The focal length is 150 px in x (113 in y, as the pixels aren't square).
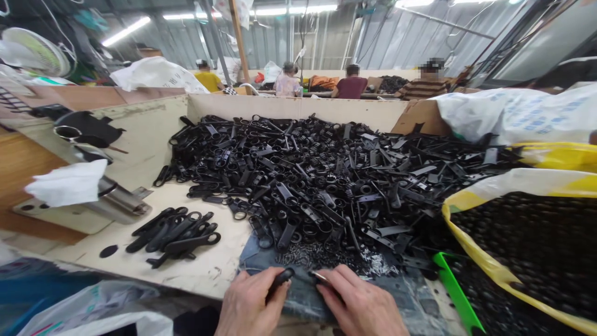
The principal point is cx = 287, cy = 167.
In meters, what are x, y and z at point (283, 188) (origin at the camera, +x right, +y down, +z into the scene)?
(-0.011, 0.075, 0.387)

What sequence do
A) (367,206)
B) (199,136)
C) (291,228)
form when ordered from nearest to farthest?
(291,228) → (367,206) → (199,136)

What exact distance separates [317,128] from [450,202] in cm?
41.6

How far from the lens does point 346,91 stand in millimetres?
1952

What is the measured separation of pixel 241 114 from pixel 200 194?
1.300 feet

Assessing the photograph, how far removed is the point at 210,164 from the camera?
1.615ft

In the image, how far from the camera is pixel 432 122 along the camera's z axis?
18.95 inches

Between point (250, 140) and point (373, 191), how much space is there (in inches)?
16.12

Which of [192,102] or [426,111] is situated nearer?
[426,111]

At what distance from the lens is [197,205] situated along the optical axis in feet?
1.381

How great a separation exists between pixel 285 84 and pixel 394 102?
77.83 inches

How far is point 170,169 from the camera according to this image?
0.521m

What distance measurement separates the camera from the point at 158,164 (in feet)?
1.605

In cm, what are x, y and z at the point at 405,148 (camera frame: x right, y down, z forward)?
(39.6, -8.4, 49.3)

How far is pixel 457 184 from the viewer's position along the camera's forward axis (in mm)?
370

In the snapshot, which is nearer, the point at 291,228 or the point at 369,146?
the point at 291,228

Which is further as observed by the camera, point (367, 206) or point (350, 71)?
point (350, 71)

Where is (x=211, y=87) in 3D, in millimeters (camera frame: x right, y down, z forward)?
(-1087, -1503, 2104)

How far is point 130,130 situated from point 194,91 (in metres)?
0.430

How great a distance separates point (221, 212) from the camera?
0.402 m

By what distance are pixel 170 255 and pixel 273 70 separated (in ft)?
10.263

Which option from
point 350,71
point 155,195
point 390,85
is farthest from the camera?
point 390,85

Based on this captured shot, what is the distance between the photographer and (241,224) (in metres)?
0.372
